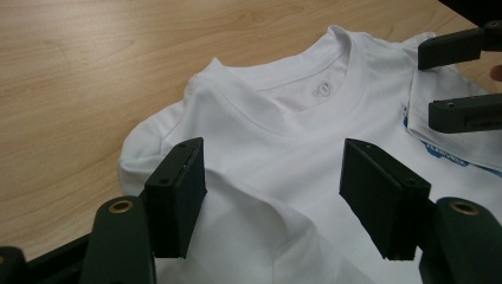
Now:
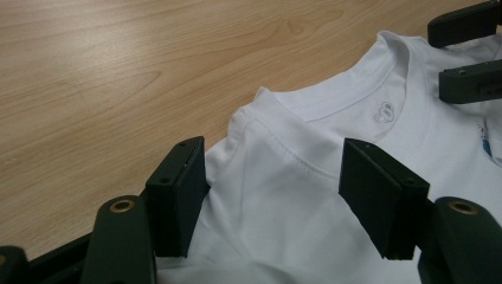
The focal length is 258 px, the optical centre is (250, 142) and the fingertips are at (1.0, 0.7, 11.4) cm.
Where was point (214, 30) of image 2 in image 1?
[185, 13]
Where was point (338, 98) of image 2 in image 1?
[283, 75]
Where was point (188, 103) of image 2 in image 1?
[154, 66]
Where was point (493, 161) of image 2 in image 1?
[407, 132]
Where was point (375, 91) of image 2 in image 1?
[319, 73]
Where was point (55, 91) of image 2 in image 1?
[41, 47]
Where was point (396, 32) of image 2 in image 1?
[344, 27]
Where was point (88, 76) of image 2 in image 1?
[71, 38]
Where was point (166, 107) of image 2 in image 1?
[134, 67]
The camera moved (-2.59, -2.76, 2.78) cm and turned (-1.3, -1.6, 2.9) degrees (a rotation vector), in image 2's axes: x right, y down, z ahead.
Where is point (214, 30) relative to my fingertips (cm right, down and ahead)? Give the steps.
In image 1: (185, 13)
Lens distortion: small
Without the rotation = (185, 13) rotated by (1.3, 1.6, -2.9) degrees = (185, 10)
Disparity in x = 185 - 214 = -29 px
Pixels from centre = 185 - 250 = -65 px
Depth = (focal length * move right - pixels from centre * move ahead) / disparity = (258 * (-2.59) - (-65) * 2.78) / (-29) = (-668.22 - (-180.7)) / (-29) = -487.52 / (-29) = 16.8 cm
Right of the camera = (x - centre x) * depth / focal length = (214 - 250) * 16.8 / 258 = -2.3 cm
Down from the camera = (y - centre y) * depth / focal length = (30 - 142) * 16.8 / 258 = -7.3 cm
From the fingertips = (right, down, depth) - fingertips = (-2.3, -7.3, 16.8) - (1.0, 0.7, 11.4) = (-3.3, -8.0, 5.4) cm
Between the fingers? no
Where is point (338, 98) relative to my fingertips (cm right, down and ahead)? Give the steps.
In image 1: (283, 75)
Lens distortion: small
Without the rotation = (283, 75) rotated by (1.3, 1.6, -2.9) degrees = (287, 67)
Disparity in x = 287 - 338 = -51 px
Pixels from centre = 287 - 250 = 37 px
Depth = (focal length * move right - pixels from centre * move ahead) / disparity = (258 * (-2.59) - 37 * 2.78) / (-51) = (-668.22 - 102.86) / (-51) = -771.08 / (-51) = 15.1 cm
Right of the camera = (x - centre x) * depth / focal length = (338 - 250) * 15.1 / 258 = 5.2 cm
Down from the camera = (y - centre y) * depth / focal length = (98 - 142) * 15.1 / 258 = -2.6 cm
From the fingertips = (right, down, depth) - fingertips = (5.2, -2.6, 15.1) - (1.0, 0.7, 11.4) = (4.2, -3.3, 3.7) cm
Between the fingers? no
